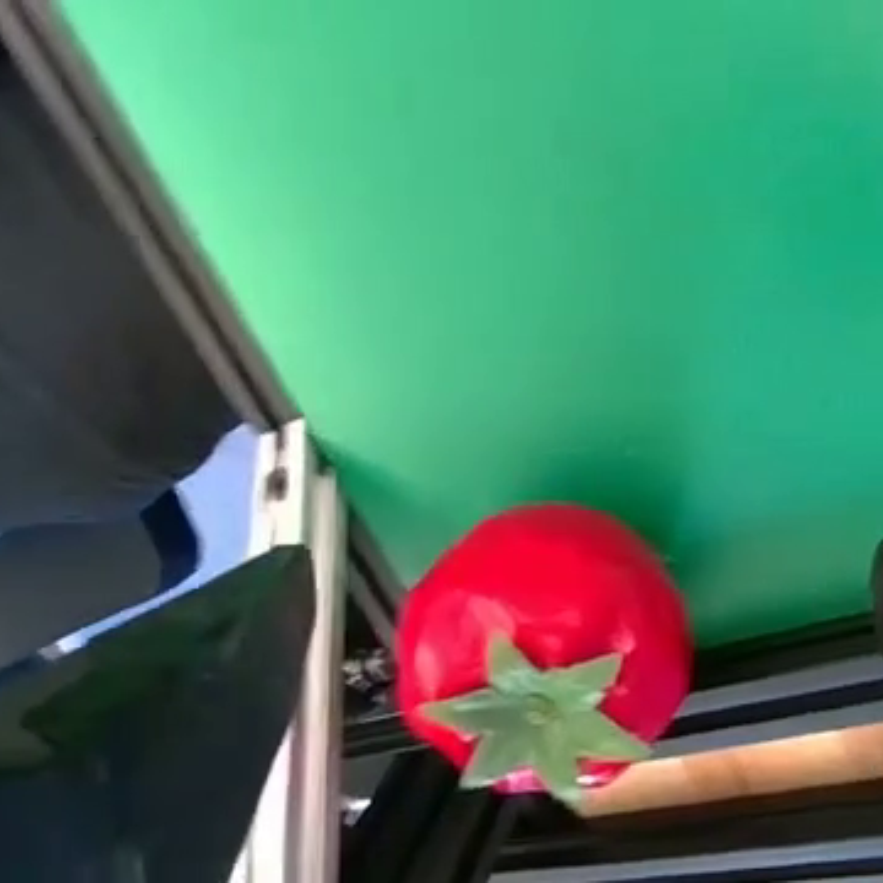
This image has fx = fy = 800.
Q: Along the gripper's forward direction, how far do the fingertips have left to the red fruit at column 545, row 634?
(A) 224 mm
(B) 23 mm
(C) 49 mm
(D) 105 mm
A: C
